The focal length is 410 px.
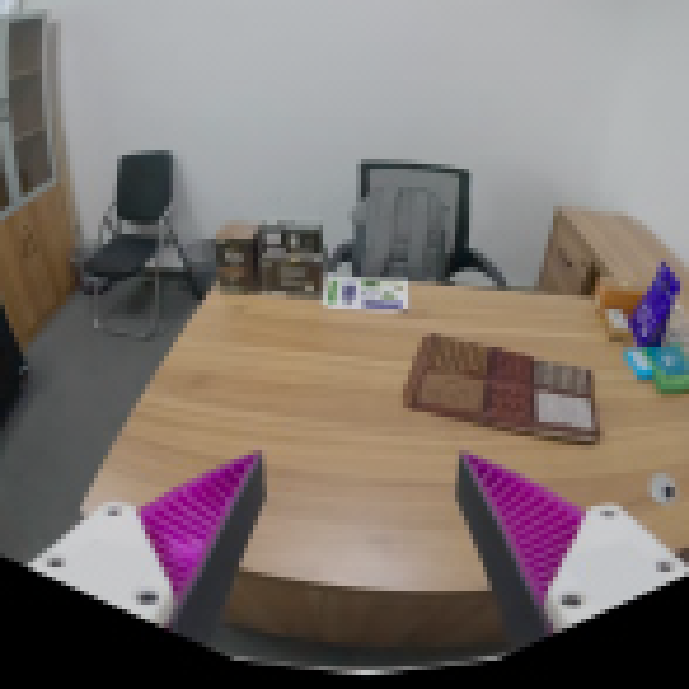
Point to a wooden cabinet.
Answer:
[16,180]

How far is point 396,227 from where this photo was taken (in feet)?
4.33

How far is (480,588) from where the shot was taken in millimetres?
437

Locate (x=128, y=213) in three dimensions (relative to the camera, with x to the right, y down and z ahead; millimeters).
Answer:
(-1190, -683, 1935)

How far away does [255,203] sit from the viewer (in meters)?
2.01

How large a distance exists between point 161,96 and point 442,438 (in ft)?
6.74

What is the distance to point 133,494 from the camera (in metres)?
0.53

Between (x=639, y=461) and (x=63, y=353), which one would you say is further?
(x=63, y=353)

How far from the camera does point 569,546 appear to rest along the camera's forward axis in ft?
0.28

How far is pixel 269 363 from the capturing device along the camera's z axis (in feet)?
2.52

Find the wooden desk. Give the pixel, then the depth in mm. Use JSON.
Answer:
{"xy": [311, 414], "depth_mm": 676}

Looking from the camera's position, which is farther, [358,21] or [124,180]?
[124,180]

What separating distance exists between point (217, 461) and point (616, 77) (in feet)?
7.45

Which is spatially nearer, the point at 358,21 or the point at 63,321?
the point at 358,21

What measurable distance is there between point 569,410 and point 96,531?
73.9cm

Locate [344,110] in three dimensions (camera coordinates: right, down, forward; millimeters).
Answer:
(-11, -1078, 1681)

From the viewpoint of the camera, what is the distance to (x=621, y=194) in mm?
1634

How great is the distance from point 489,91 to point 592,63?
1.952 ft

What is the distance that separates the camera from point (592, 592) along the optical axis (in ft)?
0.20

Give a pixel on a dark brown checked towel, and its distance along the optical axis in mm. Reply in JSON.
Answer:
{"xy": [503, 386], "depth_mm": 702}
